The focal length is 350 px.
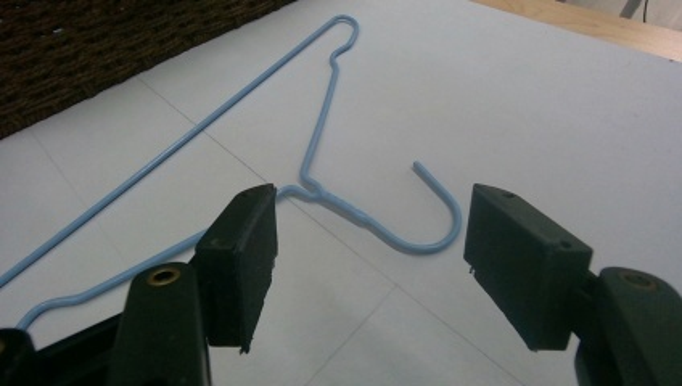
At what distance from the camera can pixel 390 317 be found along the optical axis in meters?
0.171

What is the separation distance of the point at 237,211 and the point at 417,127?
191 mm

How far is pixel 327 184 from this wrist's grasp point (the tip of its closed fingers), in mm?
114

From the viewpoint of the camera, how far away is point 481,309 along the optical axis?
170 millimetres

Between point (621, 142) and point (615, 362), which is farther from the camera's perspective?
point (621, 142)

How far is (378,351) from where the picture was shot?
0.161 m

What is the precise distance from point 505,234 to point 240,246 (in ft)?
0.202

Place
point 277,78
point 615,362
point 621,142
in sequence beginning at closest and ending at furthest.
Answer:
point 615,362, point 621,142, point 277,78

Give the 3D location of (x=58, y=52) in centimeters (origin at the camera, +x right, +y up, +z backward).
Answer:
(-21.6, 10.7, -26.6)

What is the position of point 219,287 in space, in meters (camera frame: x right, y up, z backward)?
(-0.025, -0.019, -0.072)

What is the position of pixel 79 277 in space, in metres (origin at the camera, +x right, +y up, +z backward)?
(-0.145, -0.047, -0.193)

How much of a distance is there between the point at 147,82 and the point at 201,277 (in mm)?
296

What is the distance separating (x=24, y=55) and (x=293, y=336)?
281 mm

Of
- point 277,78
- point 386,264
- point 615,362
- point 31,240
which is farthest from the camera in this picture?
point 277,78

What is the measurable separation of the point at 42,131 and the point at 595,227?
1.281 feet

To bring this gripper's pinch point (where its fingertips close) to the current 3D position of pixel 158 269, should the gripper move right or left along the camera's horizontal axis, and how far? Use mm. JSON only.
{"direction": "left", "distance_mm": 45}

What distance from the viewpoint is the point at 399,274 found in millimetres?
184

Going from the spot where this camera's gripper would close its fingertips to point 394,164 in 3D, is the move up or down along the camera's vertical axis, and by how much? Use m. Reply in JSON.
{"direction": "up", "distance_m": 0.025}

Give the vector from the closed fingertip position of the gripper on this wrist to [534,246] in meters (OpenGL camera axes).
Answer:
(0.032, -0.005, 0.038)

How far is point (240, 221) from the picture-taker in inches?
3.17

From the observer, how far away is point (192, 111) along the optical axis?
278 mm

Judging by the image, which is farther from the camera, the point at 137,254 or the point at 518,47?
the point at 518,47

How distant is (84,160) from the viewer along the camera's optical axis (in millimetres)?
250

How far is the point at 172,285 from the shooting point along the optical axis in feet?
0.214

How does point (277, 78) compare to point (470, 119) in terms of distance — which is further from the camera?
point (277, 78)

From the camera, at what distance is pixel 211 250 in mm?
70

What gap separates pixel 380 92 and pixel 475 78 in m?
0.079
